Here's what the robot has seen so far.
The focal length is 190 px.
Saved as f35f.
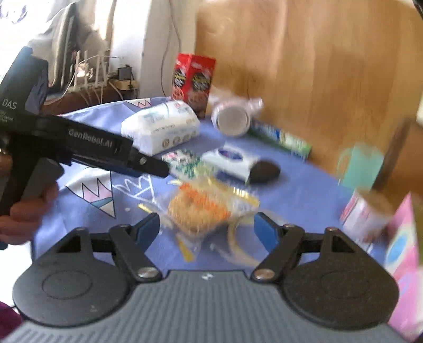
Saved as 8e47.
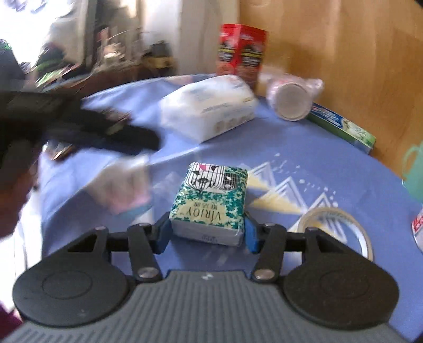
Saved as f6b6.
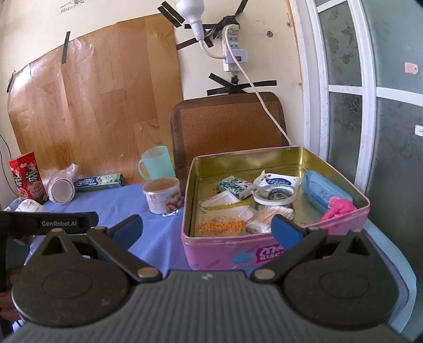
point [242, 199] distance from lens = 39.6 centimeters.
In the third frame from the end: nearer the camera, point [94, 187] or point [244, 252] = Point [244, 252].
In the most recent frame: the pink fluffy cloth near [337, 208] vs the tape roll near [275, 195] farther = The tape roll.
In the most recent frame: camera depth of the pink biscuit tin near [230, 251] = 23.4 centimeters.
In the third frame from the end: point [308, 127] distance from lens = 45.0 centimeters.
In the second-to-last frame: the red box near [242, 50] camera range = 38.1 centimeters.
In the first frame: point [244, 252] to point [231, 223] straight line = 4.2 centimeters.
